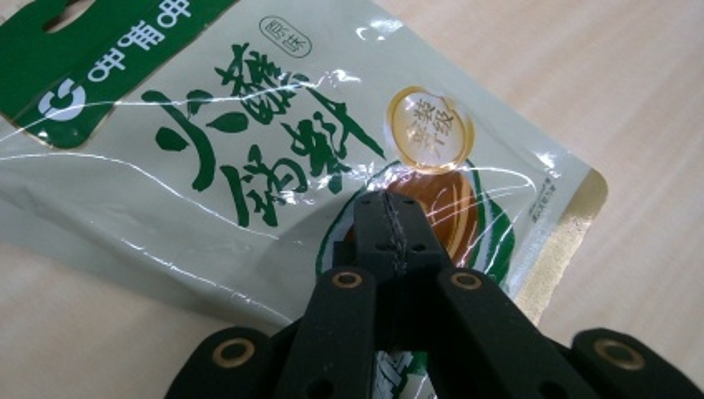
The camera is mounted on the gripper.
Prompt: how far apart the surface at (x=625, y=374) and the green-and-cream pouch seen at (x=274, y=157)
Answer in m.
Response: 0.08

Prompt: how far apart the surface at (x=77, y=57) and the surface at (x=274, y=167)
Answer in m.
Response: 0.07

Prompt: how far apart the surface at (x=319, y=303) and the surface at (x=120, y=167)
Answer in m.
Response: 0.06

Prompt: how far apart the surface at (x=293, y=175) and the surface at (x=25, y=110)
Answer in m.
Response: 0.06

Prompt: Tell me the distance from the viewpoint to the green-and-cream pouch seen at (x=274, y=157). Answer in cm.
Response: 9

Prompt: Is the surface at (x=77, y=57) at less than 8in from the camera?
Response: yes

